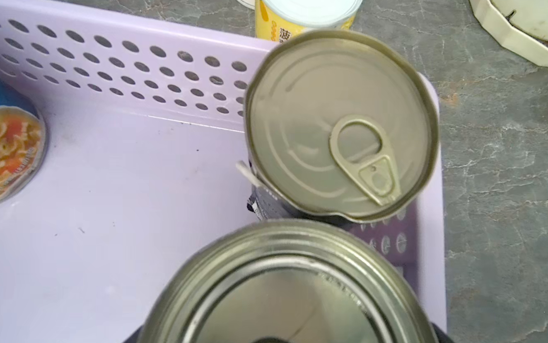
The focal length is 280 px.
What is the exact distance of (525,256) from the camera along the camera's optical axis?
0.659 ft

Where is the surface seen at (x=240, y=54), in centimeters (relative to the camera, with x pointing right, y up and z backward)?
(-1.8, 6.0, -15.8)

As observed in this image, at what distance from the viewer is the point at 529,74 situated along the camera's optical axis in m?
0.250

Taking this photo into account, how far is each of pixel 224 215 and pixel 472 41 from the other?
269 millimetres

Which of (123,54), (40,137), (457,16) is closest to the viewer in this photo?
(123,54)

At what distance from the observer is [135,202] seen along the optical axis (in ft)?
0.644

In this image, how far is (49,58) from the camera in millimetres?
184

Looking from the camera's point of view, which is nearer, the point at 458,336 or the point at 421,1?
the point at 458,336

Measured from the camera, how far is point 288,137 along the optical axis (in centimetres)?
10.1

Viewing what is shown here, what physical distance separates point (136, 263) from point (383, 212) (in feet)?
0.536

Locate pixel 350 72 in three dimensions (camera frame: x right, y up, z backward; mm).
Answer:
(30, 36, -110)

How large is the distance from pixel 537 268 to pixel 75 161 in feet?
1.135

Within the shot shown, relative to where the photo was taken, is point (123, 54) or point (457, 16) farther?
point (457, 16)

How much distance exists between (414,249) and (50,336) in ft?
0.702

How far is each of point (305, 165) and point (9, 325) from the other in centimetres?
20.7

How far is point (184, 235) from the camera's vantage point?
0.191 m

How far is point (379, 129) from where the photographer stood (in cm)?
10.2

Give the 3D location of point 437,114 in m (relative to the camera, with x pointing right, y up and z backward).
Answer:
(0.062, 0.020, -0.104)

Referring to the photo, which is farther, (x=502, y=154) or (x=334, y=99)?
(x=502, y=154)

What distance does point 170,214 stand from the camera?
195 mm

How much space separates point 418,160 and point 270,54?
0.067m

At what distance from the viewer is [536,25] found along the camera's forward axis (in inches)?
9.79

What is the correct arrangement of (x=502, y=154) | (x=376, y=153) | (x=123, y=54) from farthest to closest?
(x=502, y=154) > (x=123, y=54) > (x=376, y=153)
